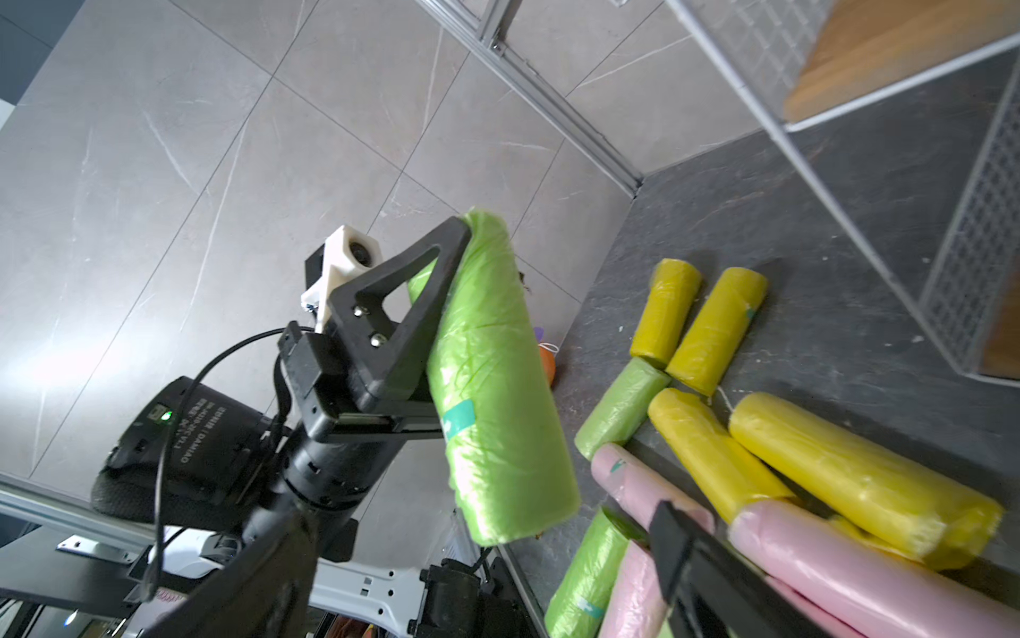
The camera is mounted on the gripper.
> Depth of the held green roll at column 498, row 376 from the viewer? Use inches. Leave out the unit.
5.4
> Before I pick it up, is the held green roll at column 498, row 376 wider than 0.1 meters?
no
